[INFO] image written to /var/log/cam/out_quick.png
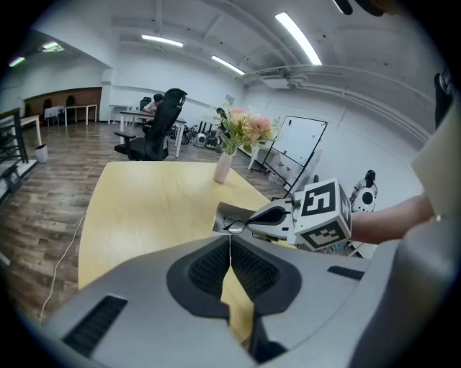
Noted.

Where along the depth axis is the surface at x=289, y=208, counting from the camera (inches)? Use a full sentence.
The distance between the lens and the surface at x=289, y=208 is 8.1 in.

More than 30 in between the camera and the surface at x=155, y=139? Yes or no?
yes

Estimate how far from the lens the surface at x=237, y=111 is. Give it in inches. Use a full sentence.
The picture puts the surface at x=237, y=111 at a depth of 12.1 in.

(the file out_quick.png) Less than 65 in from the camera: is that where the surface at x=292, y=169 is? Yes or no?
no

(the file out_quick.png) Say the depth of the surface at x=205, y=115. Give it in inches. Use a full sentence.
The picture puts the surface at x=205, y=115 at a depth of 175.4 in.

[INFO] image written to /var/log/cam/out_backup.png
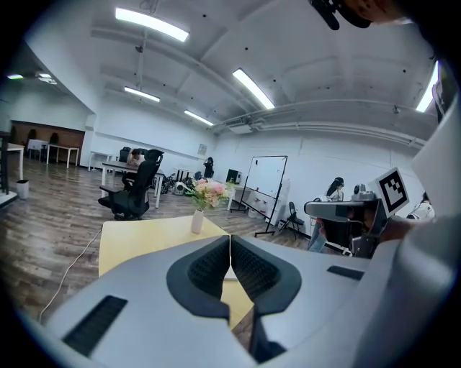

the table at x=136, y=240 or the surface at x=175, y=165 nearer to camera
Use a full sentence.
Looking at the table at x=136, y=240 and the surface at x=175, y=165, what sits nearer the lens is the table at x=136, y=240.

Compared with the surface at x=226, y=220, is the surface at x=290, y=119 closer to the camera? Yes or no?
no

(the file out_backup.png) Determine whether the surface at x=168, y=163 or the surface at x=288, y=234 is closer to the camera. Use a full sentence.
In the depth comparison of the surface at x=168, y=163 and the surface at x=288, y=234, the closer one is the surface at x=288, y=234.

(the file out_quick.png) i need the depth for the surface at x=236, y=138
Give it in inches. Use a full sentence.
From the lens, the surface at x=236, y=138 is about 13.1 in away.

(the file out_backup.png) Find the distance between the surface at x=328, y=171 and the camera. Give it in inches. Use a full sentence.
As far as I can tell, the surface at x=328, y=171 is 98.5 in from the camera.

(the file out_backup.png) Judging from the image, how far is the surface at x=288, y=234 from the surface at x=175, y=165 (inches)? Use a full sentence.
The distance separating the surface at x=288, y=234 and the surface at x=175, y=165 is roughly 208.9 in.

